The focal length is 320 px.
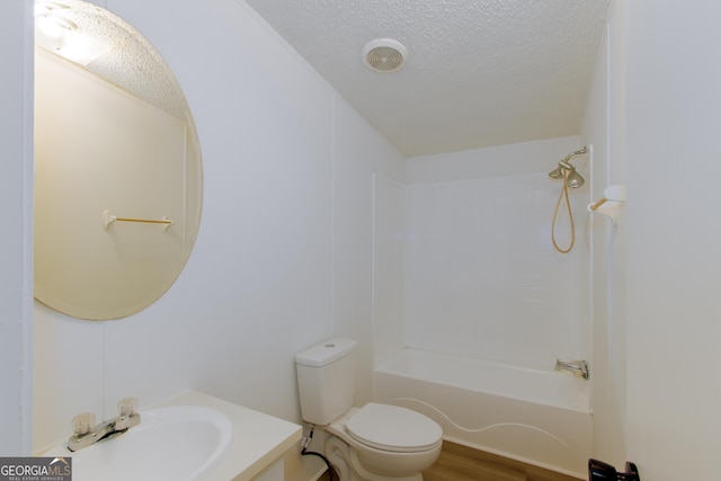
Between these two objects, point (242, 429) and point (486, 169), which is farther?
point (486, 169)

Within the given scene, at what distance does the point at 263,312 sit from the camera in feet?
4.65

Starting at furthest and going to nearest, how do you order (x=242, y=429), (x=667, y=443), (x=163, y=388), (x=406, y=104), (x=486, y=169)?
(x=486, y=169)
(x=406, y=104)
(x=163, y=388)
(x=242, y=429)
(x=667, y=443)

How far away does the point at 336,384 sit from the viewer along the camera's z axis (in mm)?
1653

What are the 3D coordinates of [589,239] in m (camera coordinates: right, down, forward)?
(1.46, -0.01, 2.02)

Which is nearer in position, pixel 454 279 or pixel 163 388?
pixel 163 388

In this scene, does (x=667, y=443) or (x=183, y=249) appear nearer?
(x=667, y=443)

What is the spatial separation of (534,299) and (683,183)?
2431 millimetres

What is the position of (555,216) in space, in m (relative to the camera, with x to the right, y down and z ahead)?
(1.51, -0.18, 2.44)

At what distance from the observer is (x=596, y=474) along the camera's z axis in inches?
21.3

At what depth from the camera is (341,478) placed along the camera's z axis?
5.42 feet

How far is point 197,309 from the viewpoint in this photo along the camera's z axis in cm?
113

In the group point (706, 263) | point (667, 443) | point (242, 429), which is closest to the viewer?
point (706, 263)

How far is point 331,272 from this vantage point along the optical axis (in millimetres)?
1915

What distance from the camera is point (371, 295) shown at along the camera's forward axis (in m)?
2.40

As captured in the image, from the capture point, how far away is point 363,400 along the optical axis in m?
2.28

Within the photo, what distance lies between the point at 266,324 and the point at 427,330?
6.21 ft

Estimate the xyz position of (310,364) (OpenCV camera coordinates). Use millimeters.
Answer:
(-247, 611, 1561)

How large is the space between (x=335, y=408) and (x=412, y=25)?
6.13 ft

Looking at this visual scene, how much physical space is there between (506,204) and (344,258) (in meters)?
1.55

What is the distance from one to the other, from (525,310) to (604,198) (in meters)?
1.80

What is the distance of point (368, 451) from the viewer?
1.48 m

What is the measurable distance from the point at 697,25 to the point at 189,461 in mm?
1295
